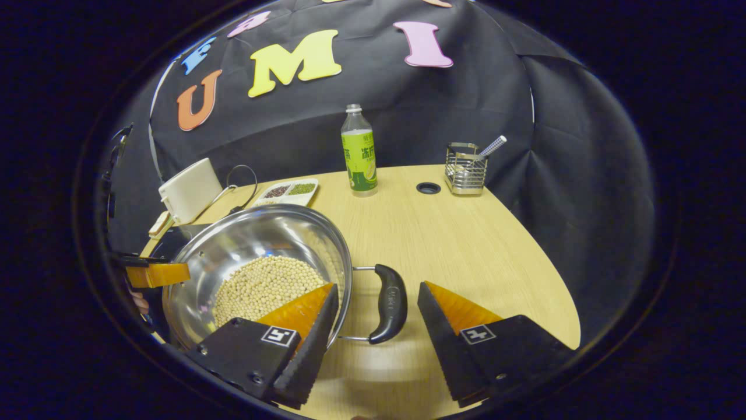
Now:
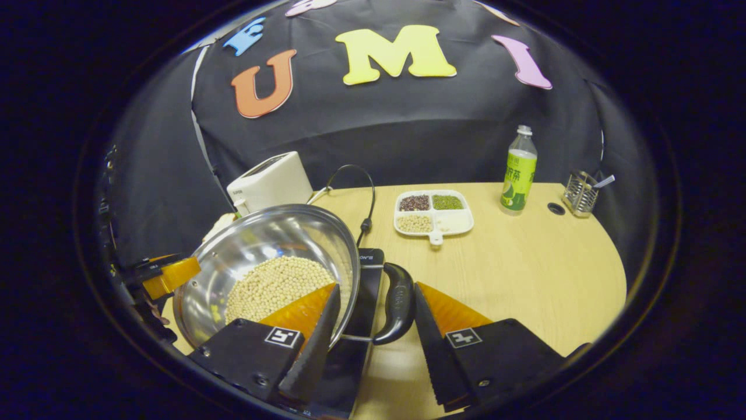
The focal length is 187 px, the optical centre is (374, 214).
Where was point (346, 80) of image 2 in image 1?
[250, 94]
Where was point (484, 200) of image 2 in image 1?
[341, 184]
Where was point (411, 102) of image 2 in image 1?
[296, 104]
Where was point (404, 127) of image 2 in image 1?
[291, 127]
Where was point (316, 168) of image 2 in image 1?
[230, 170]
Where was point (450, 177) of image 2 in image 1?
[336, 168]
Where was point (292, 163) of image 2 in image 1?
[203, 168]
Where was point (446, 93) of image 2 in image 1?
[329, 91]
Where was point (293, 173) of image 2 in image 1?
[204, 176]
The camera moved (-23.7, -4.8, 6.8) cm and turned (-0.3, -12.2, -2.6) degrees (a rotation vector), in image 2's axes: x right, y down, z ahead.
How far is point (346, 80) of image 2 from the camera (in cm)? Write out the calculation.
Same point in image 1: (250, 94)
Lens distortion: too large to triangulate
Depth by eye ≈ 42.7 cm
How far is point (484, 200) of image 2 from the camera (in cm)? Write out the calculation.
Same point in image 1: (341, 184)
Lens distortion: too large to triangulate
Depth by eye ≈ 38.6 cm
